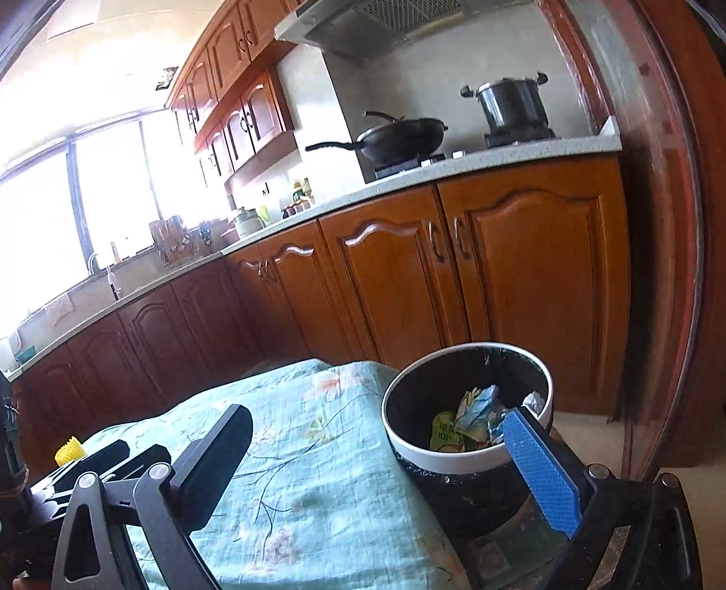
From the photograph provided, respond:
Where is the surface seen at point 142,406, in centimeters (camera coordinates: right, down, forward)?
(-120.1, 56.7, 123.4)

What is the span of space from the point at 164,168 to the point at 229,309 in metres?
1.366

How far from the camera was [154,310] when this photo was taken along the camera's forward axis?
1.334 meters

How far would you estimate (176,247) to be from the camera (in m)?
1.708

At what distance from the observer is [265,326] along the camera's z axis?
1604 millimetres

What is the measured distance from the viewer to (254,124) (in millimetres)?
1403

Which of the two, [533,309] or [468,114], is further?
[468,114]

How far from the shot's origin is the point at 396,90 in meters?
1.155

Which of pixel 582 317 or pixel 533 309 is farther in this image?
pixel 533 309

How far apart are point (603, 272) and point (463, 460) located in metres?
0.566

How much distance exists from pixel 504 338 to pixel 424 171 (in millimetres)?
486

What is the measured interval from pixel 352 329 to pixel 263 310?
2.074 ft

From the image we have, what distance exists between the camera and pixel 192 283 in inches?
58.69

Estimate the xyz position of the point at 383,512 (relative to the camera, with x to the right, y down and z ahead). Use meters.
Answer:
(0.016, 0.192, 0.218)

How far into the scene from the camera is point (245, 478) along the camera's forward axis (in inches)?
12.02

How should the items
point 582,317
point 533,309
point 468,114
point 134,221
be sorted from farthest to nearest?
point 134,221, point 468,114, point 533,309, point 582,317

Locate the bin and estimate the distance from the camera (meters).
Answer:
[468,454], 0.228 meters

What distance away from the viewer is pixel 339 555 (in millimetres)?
182
